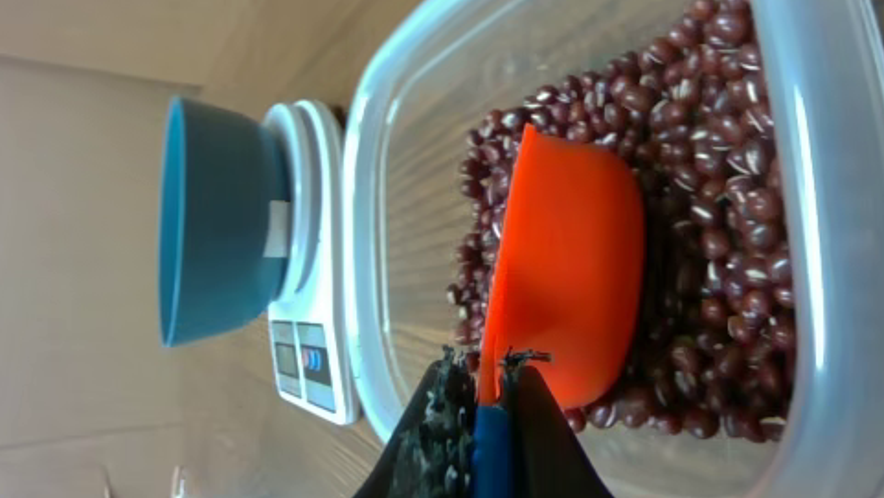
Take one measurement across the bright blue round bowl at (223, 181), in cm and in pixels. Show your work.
Physical span ≈ 14.0 cm
Opposite edges: (218, 334), (229, 112)
Span in pixels = √((229 − 218)² + (334 − 112)²) = 222 px
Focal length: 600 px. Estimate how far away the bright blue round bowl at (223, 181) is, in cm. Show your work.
Depth = focal length × physical span / span in pixels = 600 × 14.0 / 222 = 37.8 cm
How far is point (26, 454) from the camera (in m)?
0.956
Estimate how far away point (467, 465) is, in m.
0.065
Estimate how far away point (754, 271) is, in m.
0.113
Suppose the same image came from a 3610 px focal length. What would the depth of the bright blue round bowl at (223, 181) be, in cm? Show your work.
Depth = focal length × physical span / span in pixels = 3610 × 14.0 / 222 = 227.7 cm
